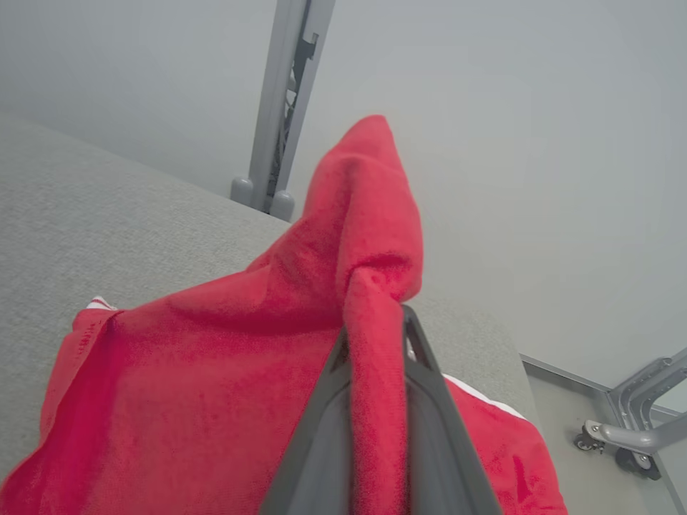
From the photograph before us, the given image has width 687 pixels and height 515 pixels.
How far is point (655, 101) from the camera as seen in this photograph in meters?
0.471

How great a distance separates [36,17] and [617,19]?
2.691 feet

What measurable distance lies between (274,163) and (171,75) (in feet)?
0.643

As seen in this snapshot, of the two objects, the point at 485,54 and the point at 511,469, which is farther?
the point at 485,54

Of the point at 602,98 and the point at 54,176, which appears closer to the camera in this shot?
the point at 54,176

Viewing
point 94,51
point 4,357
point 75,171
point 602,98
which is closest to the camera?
point 4,357

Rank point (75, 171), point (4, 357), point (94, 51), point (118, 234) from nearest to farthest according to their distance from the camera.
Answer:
point (4, 357) < point (118, 234) < point (75, 171) < point (94, 51)

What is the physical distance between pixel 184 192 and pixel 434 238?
0.445m

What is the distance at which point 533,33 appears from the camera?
467mm

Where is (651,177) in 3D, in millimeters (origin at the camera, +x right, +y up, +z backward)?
(491, 131, -525)

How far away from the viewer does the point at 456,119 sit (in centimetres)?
54.7

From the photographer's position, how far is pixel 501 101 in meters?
0.520

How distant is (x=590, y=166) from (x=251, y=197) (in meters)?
0.583

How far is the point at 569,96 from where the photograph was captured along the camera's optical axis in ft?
1.625

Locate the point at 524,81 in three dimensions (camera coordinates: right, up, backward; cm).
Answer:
(25.8, 25.2, -49.9)

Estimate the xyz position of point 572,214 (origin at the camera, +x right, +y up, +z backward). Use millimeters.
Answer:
(398, 75, -587)

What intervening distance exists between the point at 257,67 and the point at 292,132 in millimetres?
103

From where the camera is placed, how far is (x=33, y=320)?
0.215m

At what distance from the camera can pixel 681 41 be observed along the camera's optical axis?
16.88 inches

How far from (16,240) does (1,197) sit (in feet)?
0.178

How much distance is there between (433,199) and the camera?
24.77 inches

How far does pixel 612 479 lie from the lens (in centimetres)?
66.0
